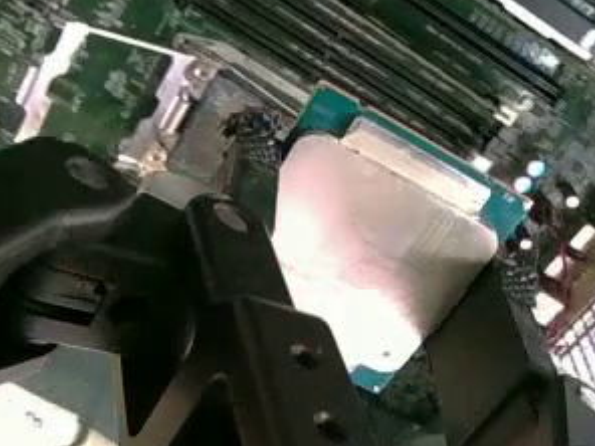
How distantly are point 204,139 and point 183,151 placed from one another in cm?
1.1

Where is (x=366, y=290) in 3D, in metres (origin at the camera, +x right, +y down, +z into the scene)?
(0.013, 0.013, 0.150)

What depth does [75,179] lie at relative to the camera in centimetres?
10.5

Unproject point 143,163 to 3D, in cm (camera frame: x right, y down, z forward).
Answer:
(-7.0, -2.7, 36.7)

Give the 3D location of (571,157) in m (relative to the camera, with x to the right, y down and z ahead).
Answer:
(0.125, -0.029, 0.363)

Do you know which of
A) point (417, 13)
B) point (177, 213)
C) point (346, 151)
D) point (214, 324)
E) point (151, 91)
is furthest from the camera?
point (151, 91)

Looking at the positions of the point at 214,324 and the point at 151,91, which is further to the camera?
the point at 151,91

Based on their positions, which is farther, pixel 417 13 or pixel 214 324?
pixel 417 13

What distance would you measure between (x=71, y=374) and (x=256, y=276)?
0.25m

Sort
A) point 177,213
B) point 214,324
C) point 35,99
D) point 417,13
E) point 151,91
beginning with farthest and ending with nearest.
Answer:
point 151,91, point 417,13, point 35,99, point 177,213, point 214,324

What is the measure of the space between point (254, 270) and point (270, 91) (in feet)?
0.85

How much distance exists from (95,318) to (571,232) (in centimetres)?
30.6

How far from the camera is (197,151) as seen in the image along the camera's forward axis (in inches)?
14.48

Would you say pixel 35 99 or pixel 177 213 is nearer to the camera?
pixel 177 213

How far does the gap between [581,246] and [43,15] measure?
25.9 centimetres

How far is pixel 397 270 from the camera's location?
0.488 feet

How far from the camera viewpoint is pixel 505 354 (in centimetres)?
13.3

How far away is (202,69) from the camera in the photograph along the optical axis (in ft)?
1.14

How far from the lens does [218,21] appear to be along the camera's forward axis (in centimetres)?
33.9

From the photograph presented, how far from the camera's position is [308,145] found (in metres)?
0.14

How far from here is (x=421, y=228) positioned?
14.5cm

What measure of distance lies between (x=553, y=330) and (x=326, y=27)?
6.75 inches

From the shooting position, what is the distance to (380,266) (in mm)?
148
